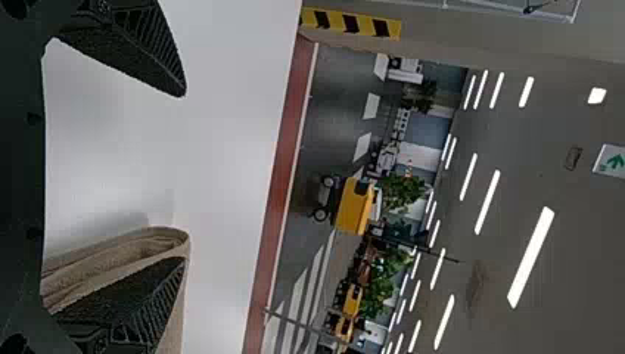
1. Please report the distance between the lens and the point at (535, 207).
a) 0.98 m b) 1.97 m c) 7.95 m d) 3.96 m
d
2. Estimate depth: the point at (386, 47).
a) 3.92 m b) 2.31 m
b
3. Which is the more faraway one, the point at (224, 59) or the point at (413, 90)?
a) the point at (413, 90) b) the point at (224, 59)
a
